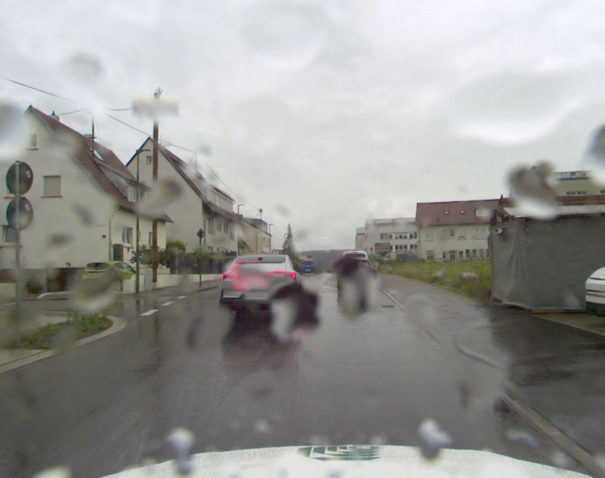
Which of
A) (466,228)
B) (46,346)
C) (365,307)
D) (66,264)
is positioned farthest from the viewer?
(466,228)

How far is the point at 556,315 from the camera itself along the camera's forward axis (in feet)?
33.6

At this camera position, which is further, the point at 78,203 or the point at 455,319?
the point at 78,203

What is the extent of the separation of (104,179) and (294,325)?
2358cm

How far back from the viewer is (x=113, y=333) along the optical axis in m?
10.5

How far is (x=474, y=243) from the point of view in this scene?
75.2 m

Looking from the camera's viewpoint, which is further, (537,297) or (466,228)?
(466,228)

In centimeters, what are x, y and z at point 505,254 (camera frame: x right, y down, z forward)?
(496, 38, 1191)

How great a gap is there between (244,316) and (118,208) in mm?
21383

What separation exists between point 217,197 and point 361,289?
34036 millimetres

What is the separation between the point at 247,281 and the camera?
449 inches

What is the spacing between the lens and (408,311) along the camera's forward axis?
13106 mm

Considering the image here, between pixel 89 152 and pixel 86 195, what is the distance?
18.2 feet

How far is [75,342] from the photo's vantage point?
9.36 meters

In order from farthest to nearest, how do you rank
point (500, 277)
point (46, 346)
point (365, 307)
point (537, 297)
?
point (365, 307)
point (500, 277)
point (537, 297)
point (46, 346)

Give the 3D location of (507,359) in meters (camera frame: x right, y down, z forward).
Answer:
(2.82, 1.63, 6.65)

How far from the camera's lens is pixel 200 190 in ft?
161

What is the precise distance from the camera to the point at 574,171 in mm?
74033

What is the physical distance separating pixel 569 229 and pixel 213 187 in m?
43.6

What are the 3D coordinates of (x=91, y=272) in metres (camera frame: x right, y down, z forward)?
(-9.68, 1.58, 24.01)

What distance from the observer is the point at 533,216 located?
413 inches

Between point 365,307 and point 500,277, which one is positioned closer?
point 500,277

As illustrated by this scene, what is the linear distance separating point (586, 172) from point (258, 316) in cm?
7685
